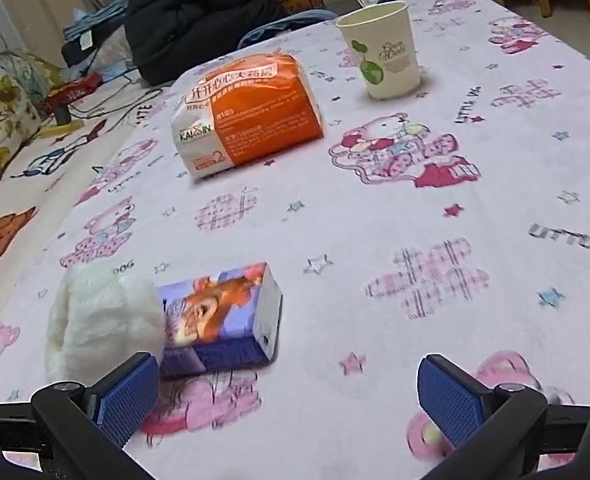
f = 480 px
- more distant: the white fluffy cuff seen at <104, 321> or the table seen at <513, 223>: the table
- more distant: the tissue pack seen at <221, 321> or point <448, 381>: the tissue pack seen at <221, 321>
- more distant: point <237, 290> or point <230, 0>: point <230, 0>
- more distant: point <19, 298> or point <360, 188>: point <19, 298>
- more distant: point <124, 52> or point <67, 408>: point <124, 52>
